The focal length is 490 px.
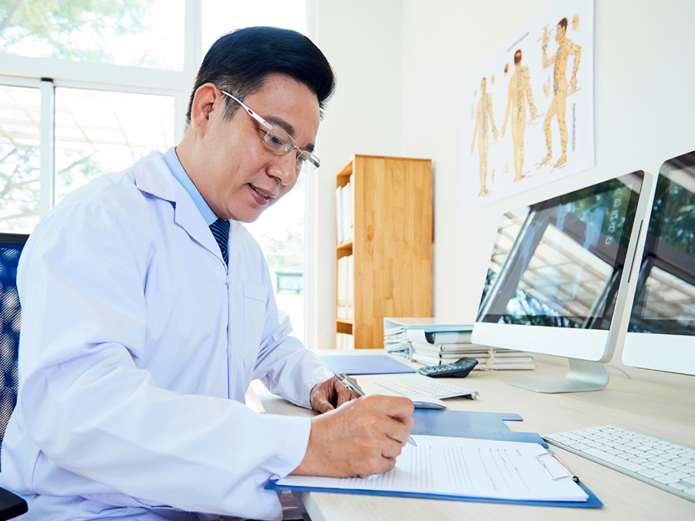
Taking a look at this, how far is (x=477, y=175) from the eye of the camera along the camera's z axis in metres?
2.18

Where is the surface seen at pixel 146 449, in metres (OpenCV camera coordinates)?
(-0.23, 0.22, 0.57)

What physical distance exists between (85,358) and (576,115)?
152 centimetres

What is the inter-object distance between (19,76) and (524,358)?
3.31 m

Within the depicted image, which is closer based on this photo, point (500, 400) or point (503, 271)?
point (500, 400)

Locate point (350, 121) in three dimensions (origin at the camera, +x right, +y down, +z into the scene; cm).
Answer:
(2, -90, 318)

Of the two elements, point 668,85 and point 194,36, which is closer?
point 668,85

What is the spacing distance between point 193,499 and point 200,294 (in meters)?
0.39

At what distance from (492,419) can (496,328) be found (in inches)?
17.5

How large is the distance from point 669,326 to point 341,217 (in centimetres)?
223

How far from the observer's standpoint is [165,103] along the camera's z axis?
10.7ft

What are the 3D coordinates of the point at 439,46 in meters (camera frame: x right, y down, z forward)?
(0.49, -1.15, 2.64)

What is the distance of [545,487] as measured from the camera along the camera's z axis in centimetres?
58

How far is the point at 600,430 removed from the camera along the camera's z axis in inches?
30.7

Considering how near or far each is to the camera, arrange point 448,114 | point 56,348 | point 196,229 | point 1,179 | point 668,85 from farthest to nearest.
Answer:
point 1,179 > point 448,114 > point 668,85 > point 196,229 > point 56,348

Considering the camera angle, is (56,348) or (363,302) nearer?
(56,348)

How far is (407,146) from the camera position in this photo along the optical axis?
3.12m

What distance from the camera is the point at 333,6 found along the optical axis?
320cm

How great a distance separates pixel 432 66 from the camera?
2740 millimetres

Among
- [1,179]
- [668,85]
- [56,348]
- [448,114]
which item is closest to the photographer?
[56,348]

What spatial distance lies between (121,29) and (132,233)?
3.01 meters

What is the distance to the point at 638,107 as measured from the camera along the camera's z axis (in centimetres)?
133

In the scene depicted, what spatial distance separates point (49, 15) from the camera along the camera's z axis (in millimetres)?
3047
